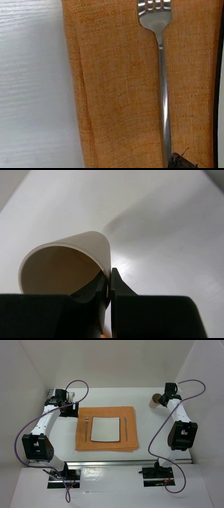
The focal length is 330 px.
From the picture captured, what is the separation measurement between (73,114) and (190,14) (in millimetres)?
129

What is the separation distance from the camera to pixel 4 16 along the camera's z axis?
0.876ft

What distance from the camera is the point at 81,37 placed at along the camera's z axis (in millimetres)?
256

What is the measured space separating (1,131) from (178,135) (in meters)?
0.162

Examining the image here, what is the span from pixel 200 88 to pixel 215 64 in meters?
0.024

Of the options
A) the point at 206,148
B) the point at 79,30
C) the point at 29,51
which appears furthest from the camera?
the point at 206,148

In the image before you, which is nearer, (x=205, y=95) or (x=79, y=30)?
(x=79, y=30)

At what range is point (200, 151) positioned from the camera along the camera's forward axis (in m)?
0.310

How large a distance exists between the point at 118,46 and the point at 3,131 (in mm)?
127

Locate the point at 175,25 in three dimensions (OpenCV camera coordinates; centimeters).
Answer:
(5.0, -4.6, 27.7)

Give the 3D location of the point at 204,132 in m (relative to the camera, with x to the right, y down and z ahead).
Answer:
(0.085, 0.046, 0.306)

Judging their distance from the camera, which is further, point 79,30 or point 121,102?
point 121,102

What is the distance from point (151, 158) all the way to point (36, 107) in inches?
4.55

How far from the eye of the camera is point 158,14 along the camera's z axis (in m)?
0.270

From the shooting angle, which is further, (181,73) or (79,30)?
(181,73)

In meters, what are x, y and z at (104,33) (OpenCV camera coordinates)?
(-0.006, -0.038, 0.263)

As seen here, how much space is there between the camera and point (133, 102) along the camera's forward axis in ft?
0.948

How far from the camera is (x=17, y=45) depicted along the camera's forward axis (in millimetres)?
274

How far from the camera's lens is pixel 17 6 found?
266 millimetres

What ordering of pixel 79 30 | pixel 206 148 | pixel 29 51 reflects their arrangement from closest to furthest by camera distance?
1. pixel 79 30
2. pixel 29 51
3. pixel 206 148

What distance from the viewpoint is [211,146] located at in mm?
310

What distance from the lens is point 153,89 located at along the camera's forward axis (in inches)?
11.38

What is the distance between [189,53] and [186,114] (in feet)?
0.177
